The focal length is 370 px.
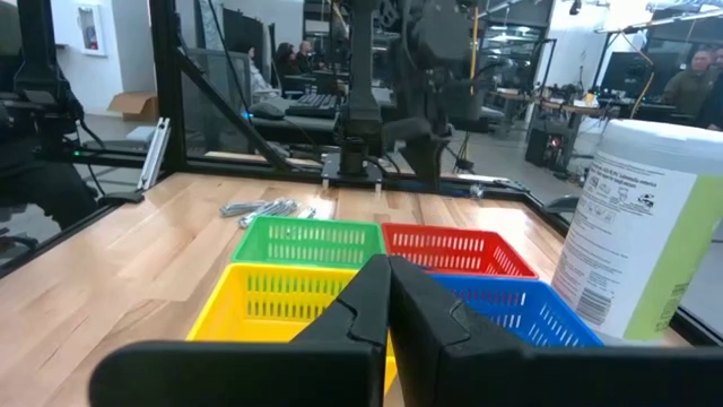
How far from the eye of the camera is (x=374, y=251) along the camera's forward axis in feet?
1.38

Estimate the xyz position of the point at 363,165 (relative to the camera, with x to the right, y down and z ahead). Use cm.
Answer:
(1.0, -8.6, 77.6)

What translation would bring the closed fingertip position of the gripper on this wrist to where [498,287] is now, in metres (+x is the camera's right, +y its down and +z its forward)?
(0.126, 0.061, 0.246)

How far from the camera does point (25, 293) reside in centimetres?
35.7

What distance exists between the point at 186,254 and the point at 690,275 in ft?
1.75

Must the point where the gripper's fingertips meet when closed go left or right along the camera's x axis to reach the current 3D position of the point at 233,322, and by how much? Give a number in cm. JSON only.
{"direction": "left", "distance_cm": 12.2}

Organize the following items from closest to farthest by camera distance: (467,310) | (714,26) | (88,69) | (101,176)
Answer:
(467,310)
(101,176)
(714,26)
(88,69)

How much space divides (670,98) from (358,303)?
186.09 inches

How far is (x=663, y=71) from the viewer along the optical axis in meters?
3.64

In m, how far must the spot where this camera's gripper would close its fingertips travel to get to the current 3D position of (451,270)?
0.38

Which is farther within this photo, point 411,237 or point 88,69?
point 88,69

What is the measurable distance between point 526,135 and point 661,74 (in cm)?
137.5

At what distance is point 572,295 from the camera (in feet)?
1.23

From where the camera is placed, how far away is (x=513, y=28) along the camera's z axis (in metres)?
4.28

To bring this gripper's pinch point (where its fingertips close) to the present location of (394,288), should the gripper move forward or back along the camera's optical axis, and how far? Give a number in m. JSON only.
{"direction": "back", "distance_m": 0.023}

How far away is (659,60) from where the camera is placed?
12.116 ft

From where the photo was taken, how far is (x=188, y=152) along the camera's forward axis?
2.504ft

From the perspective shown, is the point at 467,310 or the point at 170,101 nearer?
the point at 467,310

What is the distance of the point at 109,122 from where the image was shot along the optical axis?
12.844ft

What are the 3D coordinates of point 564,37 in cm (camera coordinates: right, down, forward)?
(241.9, -197.9, 426.2)

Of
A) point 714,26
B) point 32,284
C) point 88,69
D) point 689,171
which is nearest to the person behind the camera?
point 689,171

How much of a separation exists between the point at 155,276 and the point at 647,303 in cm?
49.9

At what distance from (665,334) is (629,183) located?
200 mm

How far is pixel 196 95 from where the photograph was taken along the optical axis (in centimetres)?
78.5

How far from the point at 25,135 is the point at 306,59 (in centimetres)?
343.0

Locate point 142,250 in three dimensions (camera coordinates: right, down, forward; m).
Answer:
(-0.268, 0.055, 0.451)

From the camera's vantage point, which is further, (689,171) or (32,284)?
(32,284)
